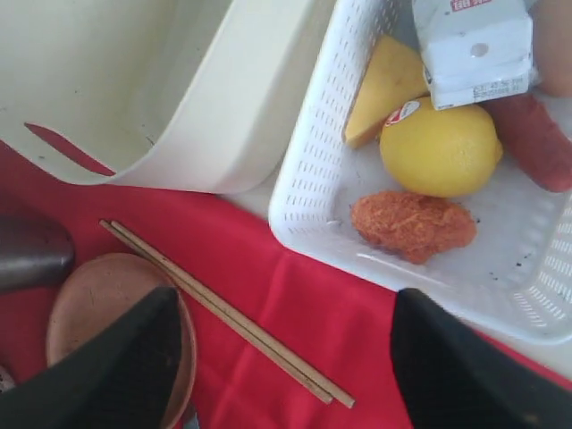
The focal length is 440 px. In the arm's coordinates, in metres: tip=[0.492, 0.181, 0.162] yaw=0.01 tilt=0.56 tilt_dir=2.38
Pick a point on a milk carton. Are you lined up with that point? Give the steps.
Milk carton: at (475, 42)
Going straight down, the gripper lands at: (368, 274)
Gap right in the image ≈ 0.046 m
Gap up in the image ≈ 0.109 m
Image right, in the arm's axes = (cos(yaw), sin(yaw)) = (cos(0.01), sin(0.01)) = (1.000, 0.010)
Image up, in the arm's axes = (-sin(yaw), cos(yaw)) = (-0.010, 1.000)
Move = gap right × image right + gap up × image up = 0.046 × (1.000, 0.010) + 0.109 × (-0.010, 1.000) = (0.045, 0.109) m
Target = tip + move = (0.492, 0.181) + (0.045, 0.109) = (0.537, 0.290) m
Length of the move = √(0.045² + 0.109²) = 0.118 m
Lined up (within 0.02 m)? 0.118 ≥ 0.02, so no
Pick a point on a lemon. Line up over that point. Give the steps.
Lemon: at (443, 154)
Going straight down, the gripper lands at: (368, 274)
Gap right in the image ≈ 0.031 m
Gap up in the image ≈ 0.062 m
Image right, in the arm's axes = (cos(yaw), sin(yaw)) = (cos(0.01), sin(0.01)) = (1.000, 0.010)
Image up, in the arm's axes = (-sin(yaw), cos(yaw)) = (-0.010, 1.000)
Move = gap right × image right + gap up × image up = 0.031 × (1.000, 0.010) + 0.062 × (-0.010, 1.000) = (0.030, 0.062) m
Target = tip + move = (0.492, 0.181) + (0.030, 0.062) = (0.522, 0.243) m
Length of the move = √(0.030² + 0.062²) = 0.069 m
Already lined up (within 0.02 m)? 0.069 ≥ 0.02, so no
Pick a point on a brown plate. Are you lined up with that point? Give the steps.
Brown plate: at (110, 283)
Going straight down, the gripper lands at: (368, 274)
Gap right in the image ≈ -0.228 m
Gap up in the image ≈ -0.033 m
Image right, in the arm's axes = (cos(yaw), sin(yaw)) = (cos(0.01), sin(0.01)) = (1.000, 0.010)
Image up, in the arm's axes = (-sin(yaw), cos(yaw)) = (-0.010, 1.000)
Move = gap right × image right + gap up × image up = -0.228 × (1.000, 0.010) + (-0.033) × (-0.010, 1.000) = (-0.228, -0.035) m
Target = tip + move = (0.492, 0.181) + (-0.228, -0.035) = (0.264, 0.146) m
Length of the move = √((-0.228)² + (-0.035)²) = 0.231 m
Lined up (within 0.02 m)? 0.231 ≥ 0.02, so no
